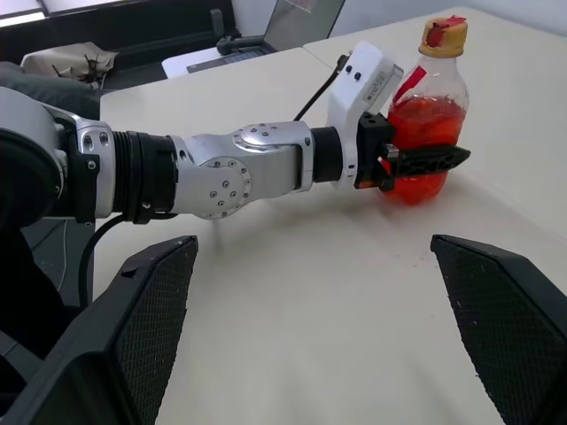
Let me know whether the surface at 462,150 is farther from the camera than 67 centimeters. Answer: no
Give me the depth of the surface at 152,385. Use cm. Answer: 7.0
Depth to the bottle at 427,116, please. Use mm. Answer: 277
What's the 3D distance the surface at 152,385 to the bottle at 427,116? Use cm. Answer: 27.5
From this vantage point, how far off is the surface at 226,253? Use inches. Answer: 13.1
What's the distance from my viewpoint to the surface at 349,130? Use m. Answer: 0.280
